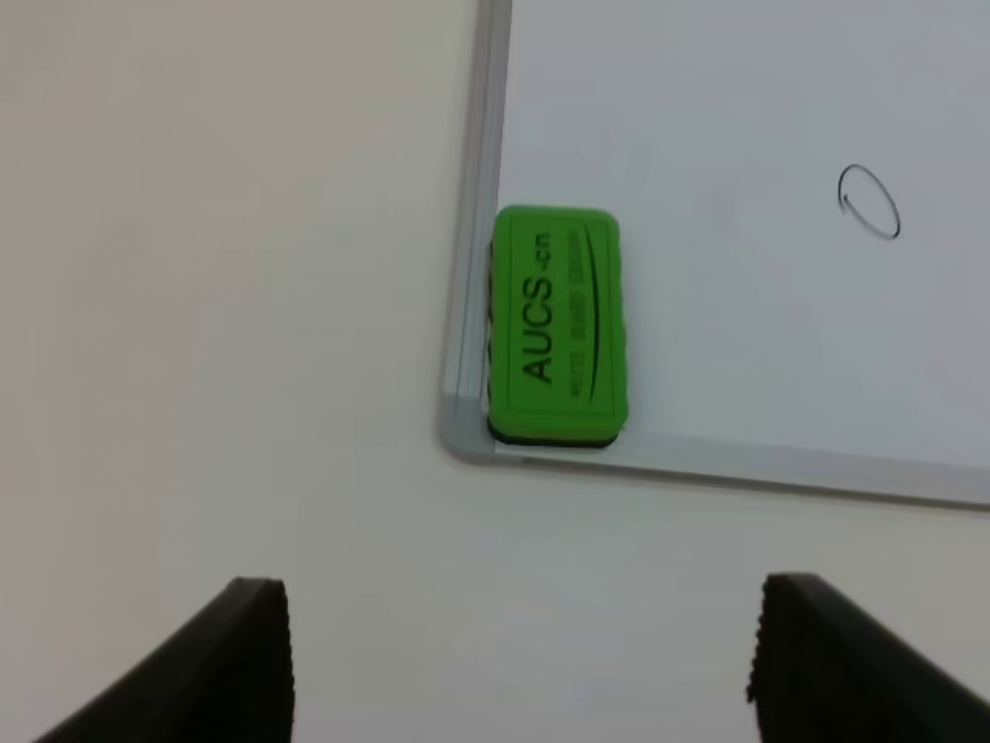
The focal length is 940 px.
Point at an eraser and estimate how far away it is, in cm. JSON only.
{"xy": [556, 332], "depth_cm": 40.3}
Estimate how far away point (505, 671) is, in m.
0.37
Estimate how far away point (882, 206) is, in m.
0.49
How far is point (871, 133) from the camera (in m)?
0.51
